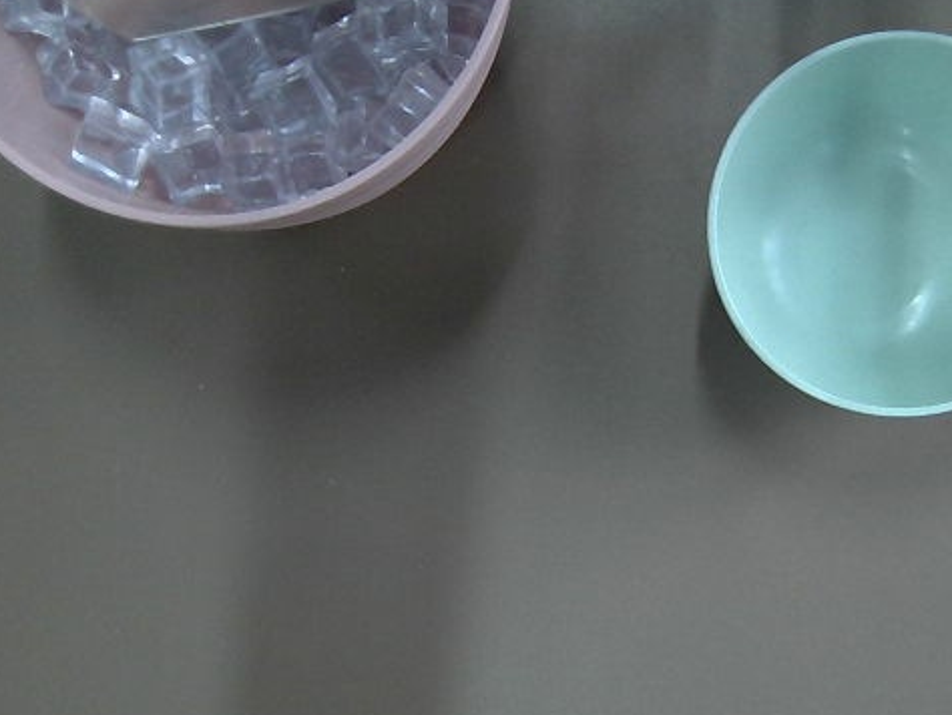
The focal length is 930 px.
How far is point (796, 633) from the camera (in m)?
0.386
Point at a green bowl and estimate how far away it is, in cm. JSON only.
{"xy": [904, 213], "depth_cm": 37.8}
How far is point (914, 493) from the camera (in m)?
0.385
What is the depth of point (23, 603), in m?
0.387
